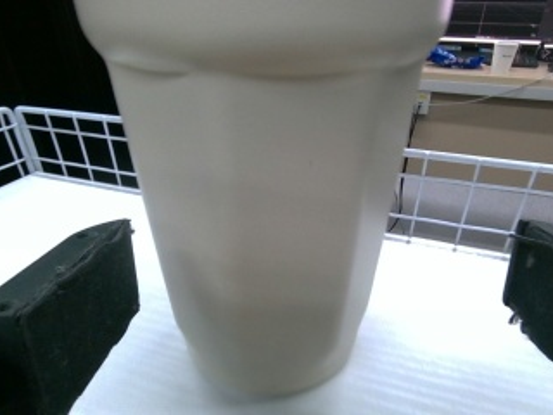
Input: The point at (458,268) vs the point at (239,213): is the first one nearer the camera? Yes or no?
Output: No.
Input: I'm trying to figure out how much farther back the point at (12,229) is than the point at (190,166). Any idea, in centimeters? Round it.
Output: 15 cm.
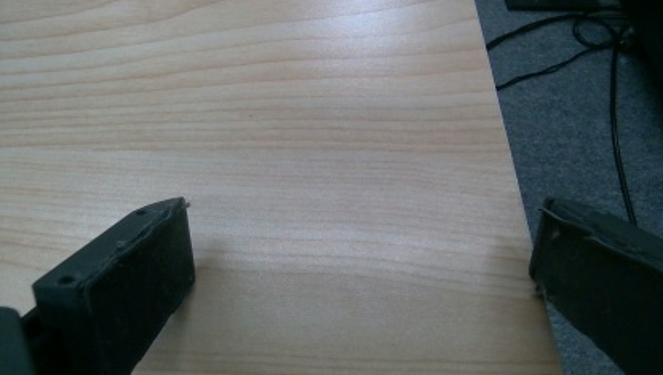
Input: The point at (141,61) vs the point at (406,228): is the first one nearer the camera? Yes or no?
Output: No.
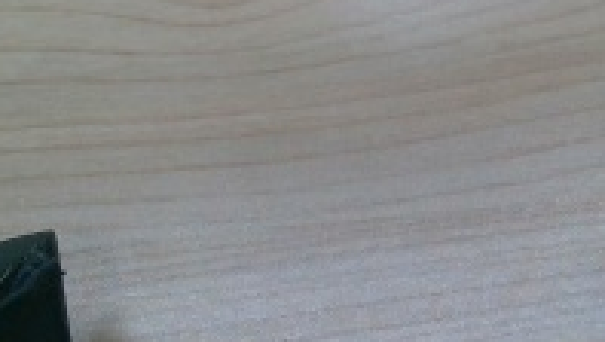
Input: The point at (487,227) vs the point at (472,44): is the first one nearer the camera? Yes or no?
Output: Yes.
